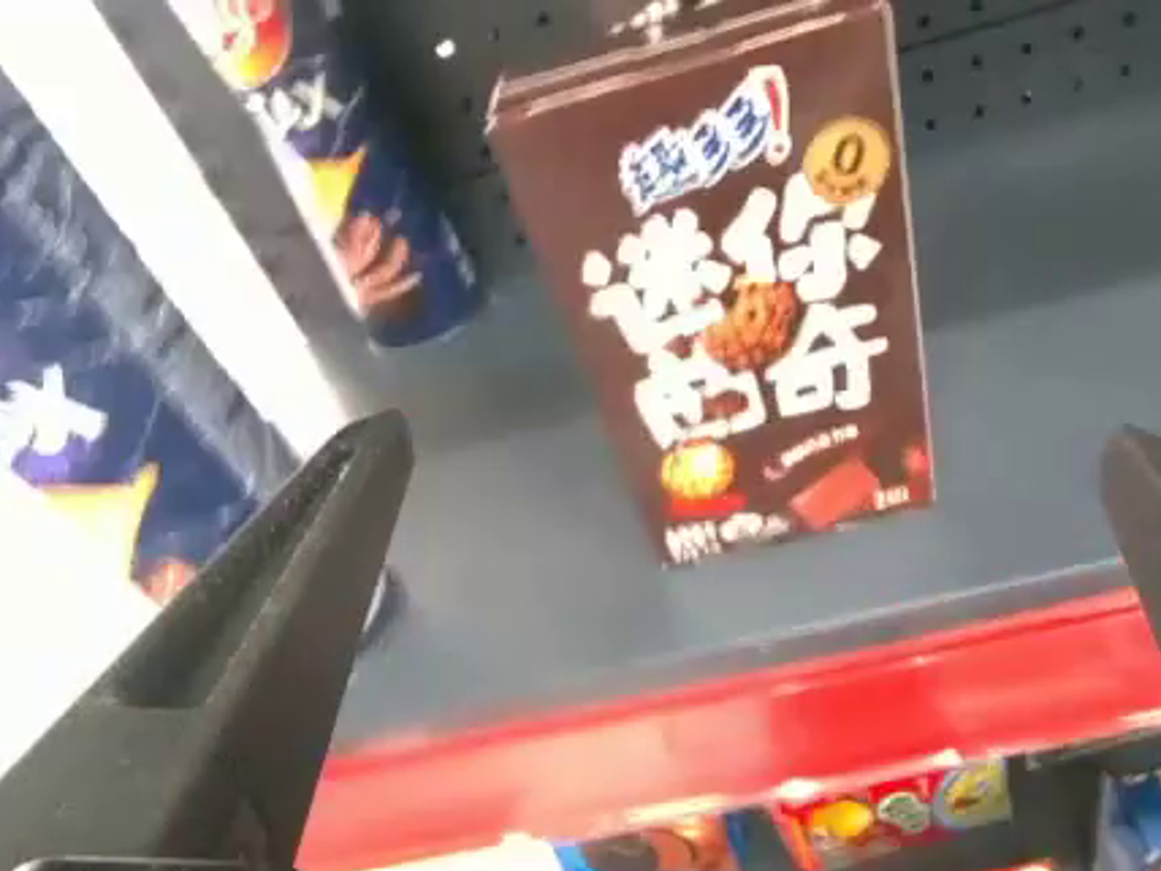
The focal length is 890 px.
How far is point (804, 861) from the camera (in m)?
0.58
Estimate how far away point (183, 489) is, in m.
0.24
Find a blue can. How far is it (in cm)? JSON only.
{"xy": [372, 188], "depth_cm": 41.2}
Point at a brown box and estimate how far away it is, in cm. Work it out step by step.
Position in the image: (750, 299)
Edge pixels: (568, 317), (911, 233)
Apparent size = √((911 - 568)² + (317 - 233)²) = 353 px
True size ≈ 8.8 cm
Distance = focal length · true size / apparent size = 890 · 8.8 / 353 = 22.2 cm
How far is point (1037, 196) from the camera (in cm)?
39.8
